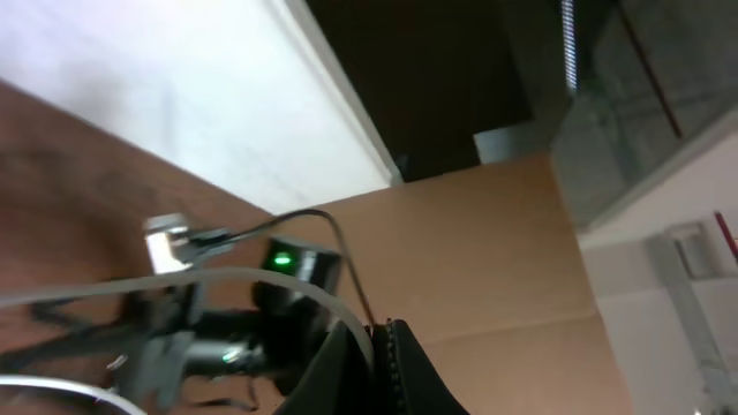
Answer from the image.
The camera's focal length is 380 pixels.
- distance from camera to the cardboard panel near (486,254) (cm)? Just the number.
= 91.8
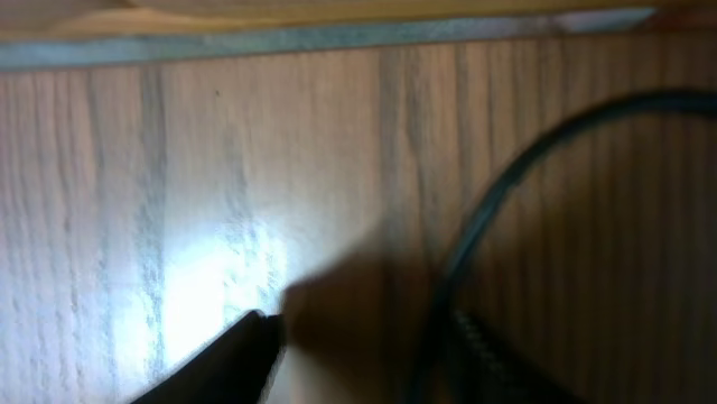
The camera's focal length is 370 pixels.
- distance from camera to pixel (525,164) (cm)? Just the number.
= 9.6
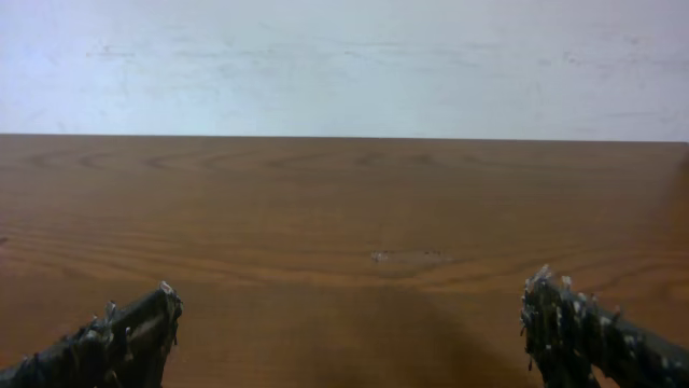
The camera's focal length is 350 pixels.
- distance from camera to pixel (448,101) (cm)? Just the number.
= 57.6
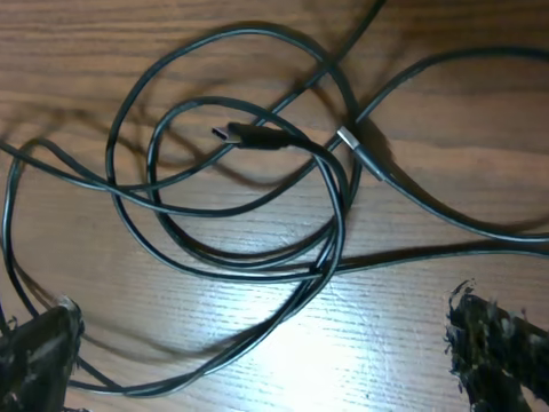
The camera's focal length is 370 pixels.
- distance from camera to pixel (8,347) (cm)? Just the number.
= 6.8
